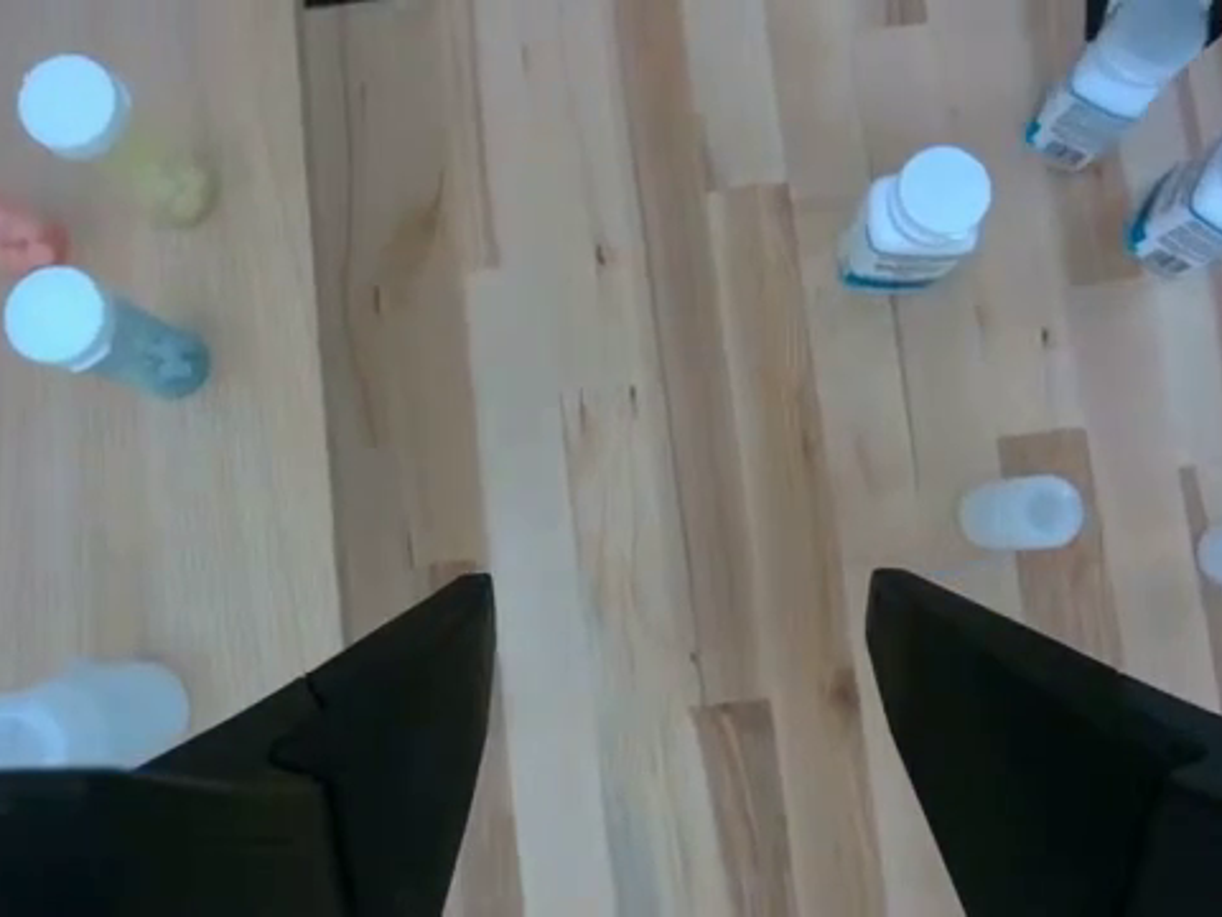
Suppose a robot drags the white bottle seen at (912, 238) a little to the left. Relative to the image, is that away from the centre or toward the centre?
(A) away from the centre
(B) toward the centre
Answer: (B)
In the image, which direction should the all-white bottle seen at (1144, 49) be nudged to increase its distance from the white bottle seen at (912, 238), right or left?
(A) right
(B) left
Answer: (A)
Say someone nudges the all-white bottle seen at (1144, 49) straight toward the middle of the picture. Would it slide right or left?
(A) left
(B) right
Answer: (A)
